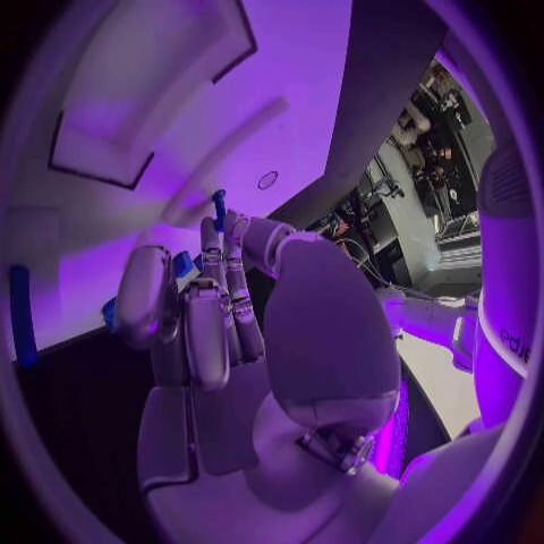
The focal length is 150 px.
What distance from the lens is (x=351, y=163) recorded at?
24.1 centimetres

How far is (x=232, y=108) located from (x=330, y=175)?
0.761 ft

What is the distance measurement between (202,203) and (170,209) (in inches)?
1.07

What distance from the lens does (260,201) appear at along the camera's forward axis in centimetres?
17.5

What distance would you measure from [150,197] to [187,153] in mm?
35

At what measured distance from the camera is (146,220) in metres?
0.09

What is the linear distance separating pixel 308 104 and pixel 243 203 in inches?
3.90

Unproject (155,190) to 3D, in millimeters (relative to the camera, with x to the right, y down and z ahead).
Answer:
(-70, -40, 75)

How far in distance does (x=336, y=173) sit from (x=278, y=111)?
0.707 feet

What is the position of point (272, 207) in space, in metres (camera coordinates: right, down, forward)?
(0.007, -0.076, 0.221)

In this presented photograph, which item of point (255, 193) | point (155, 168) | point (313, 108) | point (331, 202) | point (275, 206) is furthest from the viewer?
point (331, 202)

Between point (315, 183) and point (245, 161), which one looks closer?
point (245, 161)

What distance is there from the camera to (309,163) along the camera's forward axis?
166 mm

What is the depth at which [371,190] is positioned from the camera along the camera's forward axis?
3.510ft

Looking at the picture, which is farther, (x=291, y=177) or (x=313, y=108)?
(x=291, y=177)

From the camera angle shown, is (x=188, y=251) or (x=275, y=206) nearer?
(x=188, y=251)

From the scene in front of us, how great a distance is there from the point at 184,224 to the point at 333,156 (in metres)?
0.21

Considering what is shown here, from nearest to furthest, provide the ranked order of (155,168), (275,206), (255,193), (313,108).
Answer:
1. (155,168)
2. (313,108)
3. (255,193)
4. (275,206)

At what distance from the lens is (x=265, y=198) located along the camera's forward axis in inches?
7.01

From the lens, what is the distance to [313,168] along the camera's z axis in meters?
0.18

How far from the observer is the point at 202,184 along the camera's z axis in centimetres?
9.6

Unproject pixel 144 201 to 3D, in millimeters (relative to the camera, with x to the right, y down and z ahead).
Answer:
(-79, -36, 74)

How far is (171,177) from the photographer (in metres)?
0.07
